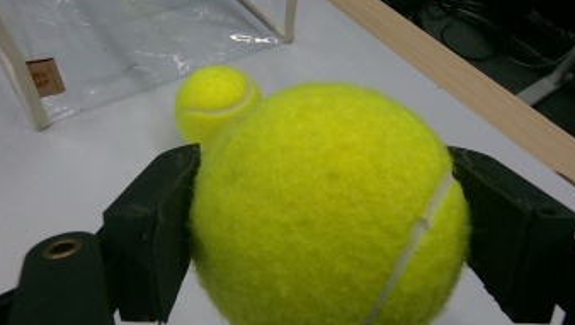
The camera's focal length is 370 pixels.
Query: i need the depth for point column 528, row 298
Round it.
Result: Around 3 inches.
Query: i need the depth for point column 298, row 177
Round it.
Result: Around 3 inches.
Query: i need the depth for point column 466, row 310
Round it.
Result: Around 10 inches.
Query: i need the depth for point column 276, row 41
Round it.
Result: Around 15 inches.
Query: i need the depth for point column 211, row 128
Round it.
Result: Around 10 inches.
Query: i need the depth for point column 310, row 118
Round it.
Result: Around 3 inches.
